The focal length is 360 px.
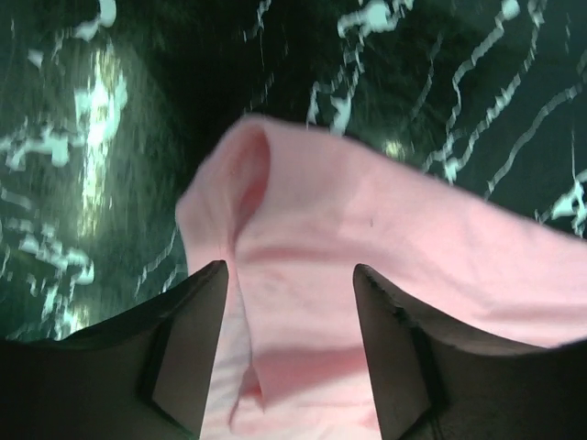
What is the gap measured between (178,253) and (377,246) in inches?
3.88

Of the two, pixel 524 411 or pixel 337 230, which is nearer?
pixel 524 411

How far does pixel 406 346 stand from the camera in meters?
0.083

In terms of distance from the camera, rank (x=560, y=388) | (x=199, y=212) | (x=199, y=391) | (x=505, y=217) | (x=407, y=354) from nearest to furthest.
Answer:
(x=560, y=388) → (x=407, y=354) → (x=199, y=391) → (x=199, y=212) → (x=505, y=217)

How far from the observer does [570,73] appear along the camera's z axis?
0.527 ft

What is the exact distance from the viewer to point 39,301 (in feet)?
0.533

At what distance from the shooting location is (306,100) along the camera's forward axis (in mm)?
142

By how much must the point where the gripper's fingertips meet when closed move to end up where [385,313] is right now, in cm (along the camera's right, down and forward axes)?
(2.8, 0.7, -4.8)

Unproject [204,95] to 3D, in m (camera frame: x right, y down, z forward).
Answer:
(-0.033, -0.047, 0.132)

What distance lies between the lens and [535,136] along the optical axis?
0.175m

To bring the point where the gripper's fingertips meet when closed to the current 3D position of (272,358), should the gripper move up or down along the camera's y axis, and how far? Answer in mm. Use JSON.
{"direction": "down", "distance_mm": 61}

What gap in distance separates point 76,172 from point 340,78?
10.9 cm

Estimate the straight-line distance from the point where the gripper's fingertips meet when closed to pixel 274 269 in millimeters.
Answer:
31

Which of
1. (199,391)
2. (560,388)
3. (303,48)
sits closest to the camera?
(560,388)

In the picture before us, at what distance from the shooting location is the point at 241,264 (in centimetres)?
17.3

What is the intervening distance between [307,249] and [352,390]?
0.399 ft

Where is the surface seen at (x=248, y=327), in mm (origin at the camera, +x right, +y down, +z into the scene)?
(-26, 57, 196)

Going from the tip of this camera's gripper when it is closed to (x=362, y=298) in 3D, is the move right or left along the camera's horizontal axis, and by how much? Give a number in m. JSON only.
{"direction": "right", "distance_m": 0.028}

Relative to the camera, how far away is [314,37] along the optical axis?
0.130 meters

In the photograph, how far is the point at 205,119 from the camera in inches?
5.40

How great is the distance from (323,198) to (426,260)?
0.078 metres

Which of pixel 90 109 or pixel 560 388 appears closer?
pixel 560 388

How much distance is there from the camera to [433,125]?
159mm

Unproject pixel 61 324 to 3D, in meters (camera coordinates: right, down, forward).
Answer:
(-0.113, 0.049, 0.171)

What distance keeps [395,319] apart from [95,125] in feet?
0.399

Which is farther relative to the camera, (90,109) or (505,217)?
(505,217)

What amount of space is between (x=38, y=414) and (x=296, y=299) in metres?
0.150
